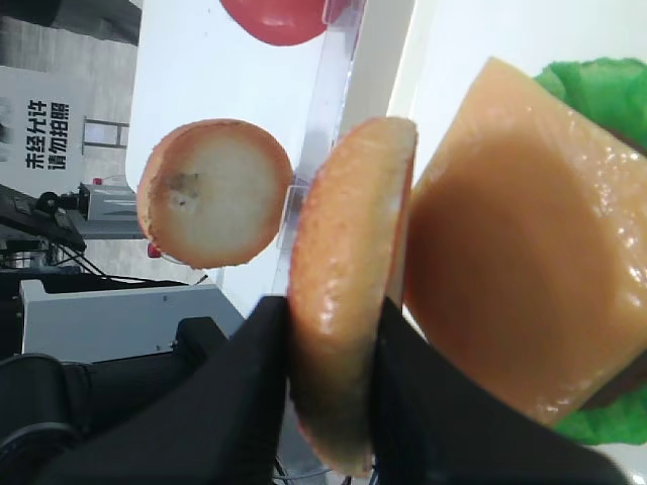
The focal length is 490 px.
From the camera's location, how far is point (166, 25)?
1.754 ft

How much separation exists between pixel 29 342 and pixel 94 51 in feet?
13.136

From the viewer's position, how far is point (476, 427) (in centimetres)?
6.5

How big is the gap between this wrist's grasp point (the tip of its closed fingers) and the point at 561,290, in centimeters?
6.6

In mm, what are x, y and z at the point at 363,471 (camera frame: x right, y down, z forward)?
(8, 54, 110)

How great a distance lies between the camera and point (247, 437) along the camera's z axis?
0.071 m

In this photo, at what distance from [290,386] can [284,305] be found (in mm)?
19

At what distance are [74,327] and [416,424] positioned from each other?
2.887 ft

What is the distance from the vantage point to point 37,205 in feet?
3.556

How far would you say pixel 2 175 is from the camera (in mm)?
2277

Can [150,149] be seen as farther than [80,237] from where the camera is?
No

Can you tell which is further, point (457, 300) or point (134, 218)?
point (134, 218)

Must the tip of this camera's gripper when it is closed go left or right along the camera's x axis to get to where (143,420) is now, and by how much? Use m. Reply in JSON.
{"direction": "left", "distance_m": 0.025}

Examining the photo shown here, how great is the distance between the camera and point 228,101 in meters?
0.417

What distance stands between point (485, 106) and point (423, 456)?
4.64 inches

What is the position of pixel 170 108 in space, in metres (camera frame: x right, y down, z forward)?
(-0.165, -0.125, 0.523)

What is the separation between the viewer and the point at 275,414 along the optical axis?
0.107m

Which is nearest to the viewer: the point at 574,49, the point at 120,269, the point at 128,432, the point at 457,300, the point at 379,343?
the point at 128,432

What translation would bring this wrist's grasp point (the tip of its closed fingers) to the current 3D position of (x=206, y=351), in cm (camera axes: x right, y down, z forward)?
(-10.2, 8.1, 30.1)

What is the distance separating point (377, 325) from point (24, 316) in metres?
0.860

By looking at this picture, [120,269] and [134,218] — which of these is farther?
[120,269]

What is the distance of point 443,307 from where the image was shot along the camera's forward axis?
0.544 ft

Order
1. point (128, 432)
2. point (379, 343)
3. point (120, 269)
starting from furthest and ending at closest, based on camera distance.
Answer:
point (120, 269), point (379, 343), point (128, 432)

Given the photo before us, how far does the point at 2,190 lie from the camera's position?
1.075m

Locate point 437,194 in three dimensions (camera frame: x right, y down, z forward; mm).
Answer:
(38, -11, 168)

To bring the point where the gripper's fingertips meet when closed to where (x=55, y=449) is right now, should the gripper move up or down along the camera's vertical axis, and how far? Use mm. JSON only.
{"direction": "down", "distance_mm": 127}

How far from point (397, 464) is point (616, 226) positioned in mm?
83
